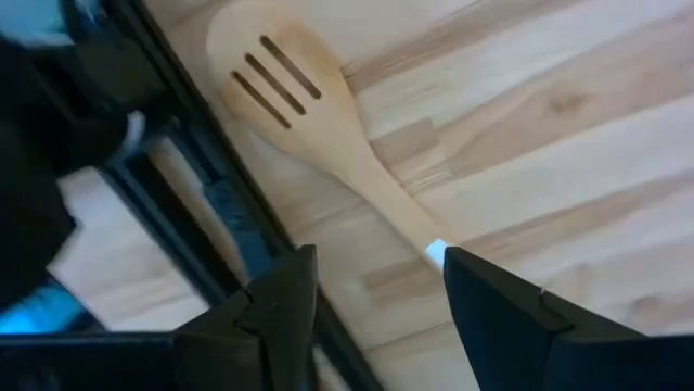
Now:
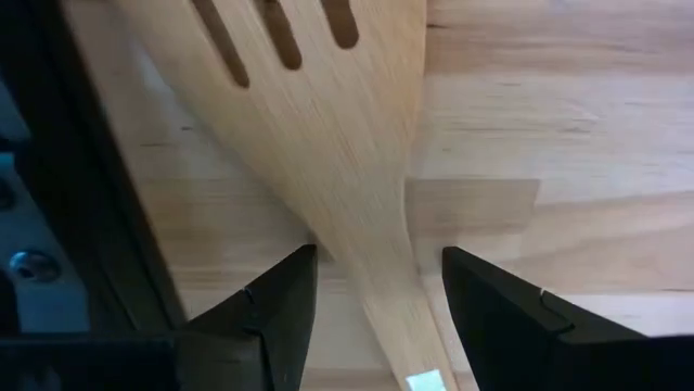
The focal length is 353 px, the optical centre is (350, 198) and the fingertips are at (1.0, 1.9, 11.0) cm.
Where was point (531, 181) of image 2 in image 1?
[427, 118]
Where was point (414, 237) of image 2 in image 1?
[389, 166]
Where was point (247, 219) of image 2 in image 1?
[315, 187]
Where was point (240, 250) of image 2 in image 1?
[317, 204]
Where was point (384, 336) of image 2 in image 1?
[401, 224]
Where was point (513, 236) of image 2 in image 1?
[436, 148]
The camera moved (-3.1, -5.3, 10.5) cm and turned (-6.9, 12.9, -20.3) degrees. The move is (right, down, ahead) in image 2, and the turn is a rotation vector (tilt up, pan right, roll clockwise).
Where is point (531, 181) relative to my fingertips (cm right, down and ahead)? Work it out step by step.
Match in image 1: (427, 118)
Lens distortion: small
With the camera's turn undone = (427, 118) rotated by (6.9, -12.9, 20.3) degrees = (379, 94)
Disparity in x = 379 - 531 = -152 px
Pixels from centre = 379 - 350 = 29 px
Depth = (focal length * move right - pixels from centre * move ahead) / disparity = (353 * (-3.1) - 29 * 10.5) / (-152) = (-1094.3 - 304.5) / (-152) = -1398.8 / (-152) = 9.2 cm
Right of the camera = (x - centre x) * depth / focal length = (531 - 350) * 9.2 / 353 = 4.7 cm
Down from the camera = (y - centre y) * depth / focal length = (181 - 198) * 9.2 / 353 = -0.4 cm
Offset = (right, down, depth) - fingertips = (4.7, -0.4, 9.2) - (1.0, 1.9, 11.0) = (3.7, -2.3, -1.8) cm
Is that point where the fingertips would close? no
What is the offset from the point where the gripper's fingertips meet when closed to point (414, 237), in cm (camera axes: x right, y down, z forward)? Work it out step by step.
Match in image 1: (389, 166)
Lens distortion: small
With the camera's turn undone = (389, 166) rotated by (6.9, -12.9, 20.3) degrees = (327, 125)
Disparity in y = 125 - 237 = -112 px
Pixels from centre = 125 - 198 = -73 px
Depth = (focal length * move down - pixels from centre * move ahead) / disparity = (353 * (-5.3) - (-73) * 10.5) / (-112) = (-1870.9 - (-766.5)) / (-112) = -1104.4 / (-112) = 9.9 cm
Right of the camera = (x - centre x) * depth / focal length = (414 - 350) * 9.9 / 353 = 1.8 cm
Down from the camera = (y - centre y) * depth / focal length = (237 - 198) * 9.9 / 353 = 1.1 cm
Offset = (right, down, depth) - fingertips = (1.8, 1.1, 9.9) - (1.0, 1.9, 11.0) = (0.8, -0.8, -1.1) cm
Is that point where the fingertips would close? maybe
